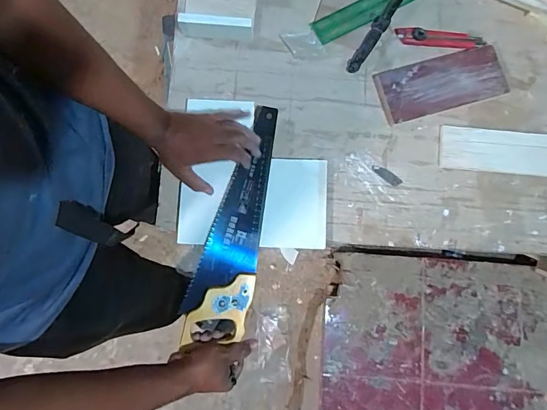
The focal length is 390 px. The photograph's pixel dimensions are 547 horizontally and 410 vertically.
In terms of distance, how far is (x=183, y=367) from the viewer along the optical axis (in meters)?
0.56

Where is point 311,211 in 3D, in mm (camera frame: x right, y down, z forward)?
(60, 9, 632)

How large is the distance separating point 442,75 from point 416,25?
110mm

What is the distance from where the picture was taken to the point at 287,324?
132.6 cm

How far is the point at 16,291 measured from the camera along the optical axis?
41.9 cm

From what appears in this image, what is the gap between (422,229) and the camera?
65.5 centimetres

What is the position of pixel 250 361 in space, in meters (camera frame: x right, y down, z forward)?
(-0.076, 0.504, 1.313)

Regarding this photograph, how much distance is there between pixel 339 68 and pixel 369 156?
167mm

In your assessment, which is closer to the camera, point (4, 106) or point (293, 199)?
point (4, 106)

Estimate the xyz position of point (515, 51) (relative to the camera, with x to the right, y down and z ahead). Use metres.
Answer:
(0.434, -0.277, 0.688)

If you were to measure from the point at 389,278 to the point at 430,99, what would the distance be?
0.71 meters

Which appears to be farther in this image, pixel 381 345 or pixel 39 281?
pixel 381 345

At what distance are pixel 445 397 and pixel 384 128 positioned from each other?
0.95 meters

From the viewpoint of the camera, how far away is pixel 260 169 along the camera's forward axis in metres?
0.64

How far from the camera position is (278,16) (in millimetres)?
681

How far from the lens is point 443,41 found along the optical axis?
67.6 centimetres

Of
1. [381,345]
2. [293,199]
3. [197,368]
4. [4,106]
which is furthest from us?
[381,345]

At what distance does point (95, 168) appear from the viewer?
0.49m

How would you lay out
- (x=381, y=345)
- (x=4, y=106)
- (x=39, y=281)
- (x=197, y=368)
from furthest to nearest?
(x=381, y=345) → (x=197, y=368) → (x=39, y=281) → (x=4, y=106)

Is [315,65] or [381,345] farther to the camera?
[381,345]

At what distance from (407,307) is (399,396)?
25.6cm

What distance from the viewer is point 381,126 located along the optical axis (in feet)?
2.18

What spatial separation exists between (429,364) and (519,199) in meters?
0.73
